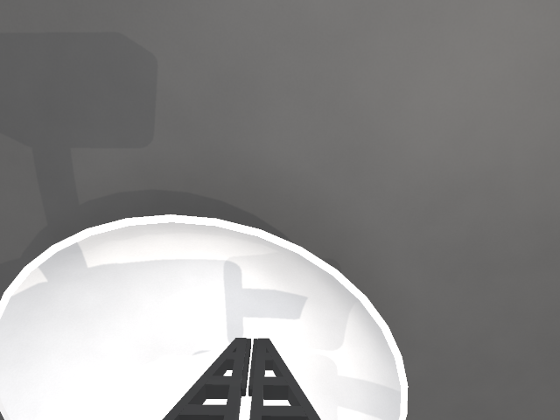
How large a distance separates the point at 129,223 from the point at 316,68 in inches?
3.86

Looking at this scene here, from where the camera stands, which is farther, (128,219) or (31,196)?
(31,196)

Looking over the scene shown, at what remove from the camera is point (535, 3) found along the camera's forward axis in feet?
0.45

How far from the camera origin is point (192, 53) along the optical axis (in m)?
0.15

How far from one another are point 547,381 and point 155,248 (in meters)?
0.23

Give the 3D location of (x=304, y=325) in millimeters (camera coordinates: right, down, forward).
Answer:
(13, 62, 186)

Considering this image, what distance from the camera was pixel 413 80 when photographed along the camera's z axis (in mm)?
147

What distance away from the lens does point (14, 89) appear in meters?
0.15

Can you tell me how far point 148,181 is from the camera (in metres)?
0.17

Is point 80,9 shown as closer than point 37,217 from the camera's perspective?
Yes

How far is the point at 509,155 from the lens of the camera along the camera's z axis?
0.512 feet

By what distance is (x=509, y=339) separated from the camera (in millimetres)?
190

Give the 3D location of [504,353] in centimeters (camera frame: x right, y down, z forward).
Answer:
(12.5, 8.0, 19.4)

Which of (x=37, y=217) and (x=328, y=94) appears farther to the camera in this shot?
(x=37, y=217)

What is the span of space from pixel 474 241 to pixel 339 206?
0.07m

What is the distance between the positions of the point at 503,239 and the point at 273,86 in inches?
5.24

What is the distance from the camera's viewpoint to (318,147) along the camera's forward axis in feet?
0.52

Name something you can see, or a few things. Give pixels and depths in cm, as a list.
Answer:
- bowl (176, 314): 18.9 cm
